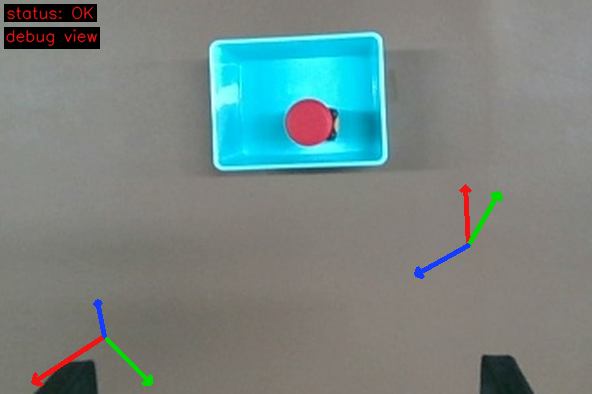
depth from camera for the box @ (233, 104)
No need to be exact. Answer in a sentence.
The box @ (233, 104) sits 59 cm from the camera.
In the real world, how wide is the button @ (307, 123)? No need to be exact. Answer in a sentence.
A grasp on the button @ (307, 123) requires a jaw opening of about 4 cm.
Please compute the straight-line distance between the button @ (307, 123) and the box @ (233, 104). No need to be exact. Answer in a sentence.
Measured in 3D, the distance from the button @ (307, 123) to the box @ (233, 104) is 10 cm.
